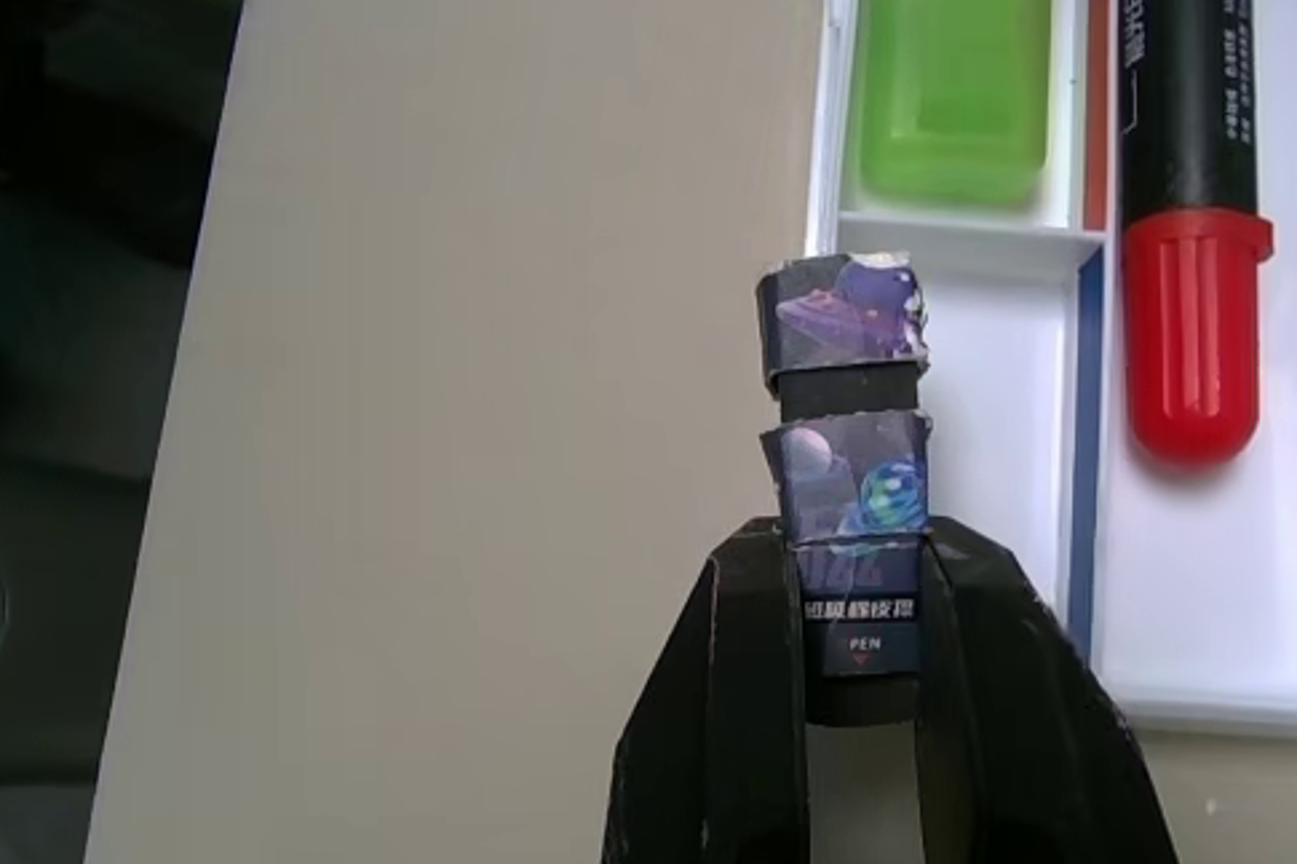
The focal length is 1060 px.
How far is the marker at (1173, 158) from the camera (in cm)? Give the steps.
Actual size ≈ 1.7 cm
Edges: (1120, 160), (1254, 157)
Size in pixels = √((1254 - 1120)² + (160 - 157)²) = 134 px
Distance = focal length · actual size / size in pixels = 1060 · 1.7 / 134 = 13.4 cm
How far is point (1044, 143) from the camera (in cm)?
14.5
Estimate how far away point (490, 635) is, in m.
0.143
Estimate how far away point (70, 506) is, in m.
0.298
